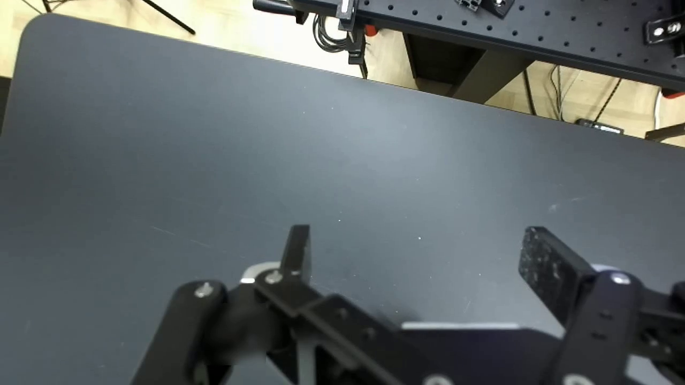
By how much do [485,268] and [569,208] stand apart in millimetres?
144

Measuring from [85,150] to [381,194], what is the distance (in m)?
0.478

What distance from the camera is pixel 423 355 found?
3.00 inches

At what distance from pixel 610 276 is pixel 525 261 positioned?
0.143ft

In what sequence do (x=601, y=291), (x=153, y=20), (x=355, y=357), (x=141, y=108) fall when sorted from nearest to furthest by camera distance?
1. (x=355, y=357)
2. (x=601, y=291)
3. (x=141, y=108)
4. (x=153, y=20)

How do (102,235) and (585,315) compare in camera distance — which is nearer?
(585,315)

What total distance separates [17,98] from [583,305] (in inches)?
32.41

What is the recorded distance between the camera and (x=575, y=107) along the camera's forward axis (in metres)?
1.367

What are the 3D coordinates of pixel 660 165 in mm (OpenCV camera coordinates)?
(434, -40, 541)

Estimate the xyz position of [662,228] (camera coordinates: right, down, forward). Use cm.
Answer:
(43.9, 4.6, 54.3)

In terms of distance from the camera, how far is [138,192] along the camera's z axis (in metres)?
0.622

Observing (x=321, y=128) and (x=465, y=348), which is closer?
(x=465, y=348)

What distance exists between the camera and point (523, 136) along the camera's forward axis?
559 mm

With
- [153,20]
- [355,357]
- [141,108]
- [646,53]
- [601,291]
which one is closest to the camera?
[355,357]

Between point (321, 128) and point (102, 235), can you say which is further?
point (102, 235)

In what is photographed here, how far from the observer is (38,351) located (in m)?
0.646

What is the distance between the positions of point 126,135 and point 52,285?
10.89 inches

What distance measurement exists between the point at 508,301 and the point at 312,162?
13.78 inches

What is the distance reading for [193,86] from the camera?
0.608 meters

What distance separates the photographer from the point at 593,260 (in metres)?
0.553

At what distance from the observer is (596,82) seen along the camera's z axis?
4.457 ft

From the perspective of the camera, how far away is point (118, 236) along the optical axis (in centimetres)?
62.7

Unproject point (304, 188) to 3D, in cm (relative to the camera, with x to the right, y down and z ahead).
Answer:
(-6.0, -0.9, 59.4)
